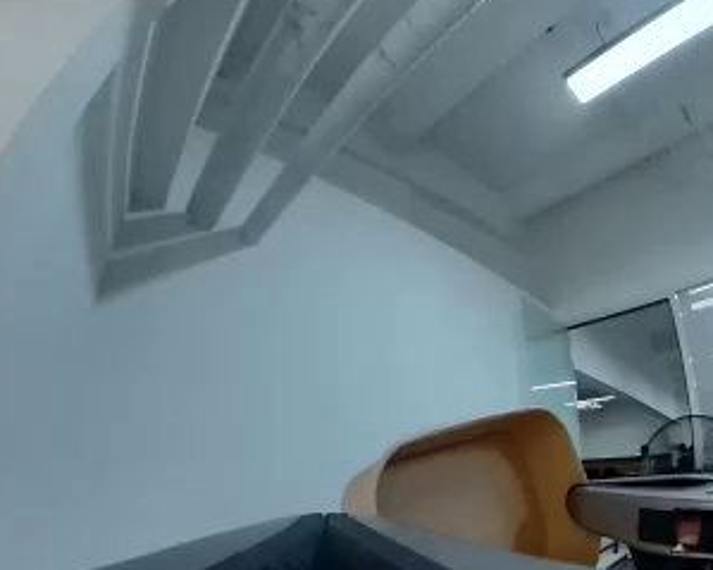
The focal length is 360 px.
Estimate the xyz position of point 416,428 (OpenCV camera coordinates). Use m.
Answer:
(0.319, 0.733, 1.757)

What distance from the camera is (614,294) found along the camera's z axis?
296.9cm

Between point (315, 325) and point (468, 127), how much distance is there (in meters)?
2.279

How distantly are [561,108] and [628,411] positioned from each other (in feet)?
13.813

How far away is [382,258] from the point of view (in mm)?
2065

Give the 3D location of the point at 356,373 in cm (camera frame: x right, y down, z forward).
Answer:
(0.3, 41.7, 166.5)

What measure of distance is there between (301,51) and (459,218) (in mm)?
2353

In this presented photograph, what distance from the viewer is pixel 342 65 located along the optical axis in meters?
2.408

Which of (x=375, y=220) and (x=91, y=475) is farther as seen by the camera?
(x=375, y=220)

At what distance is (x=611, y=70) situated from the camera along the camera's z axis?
1.600 metres

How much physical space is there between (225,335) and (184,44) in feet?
3.309

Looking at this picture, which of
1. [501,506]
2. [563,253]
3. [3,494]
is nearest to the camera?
[501,506]

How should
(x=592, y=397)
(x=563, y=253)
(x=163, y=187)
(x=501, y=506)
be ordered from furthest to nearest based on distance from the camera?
(x=592, y=397), (x=563, y=253), (x=163, y=187), (x=501, y=506)

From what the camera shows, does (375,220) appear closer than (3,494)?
No

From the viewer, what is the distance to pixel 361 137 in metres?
2.618

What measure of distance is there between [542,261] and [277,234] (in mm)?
2955

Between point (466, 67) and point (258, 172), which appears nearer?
point (258, 172)

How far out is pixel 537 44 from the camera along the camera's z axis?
2.227 m

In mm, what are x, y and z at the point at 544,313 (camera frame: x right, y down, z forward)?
(1701, 221, 3090)

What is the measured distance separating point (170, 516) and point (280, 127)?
2107 millimetres

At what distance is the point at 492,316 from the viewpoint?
2551 mm

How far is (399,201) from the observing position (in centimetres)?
256.4

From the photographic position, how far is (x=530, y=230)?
3.769 metres
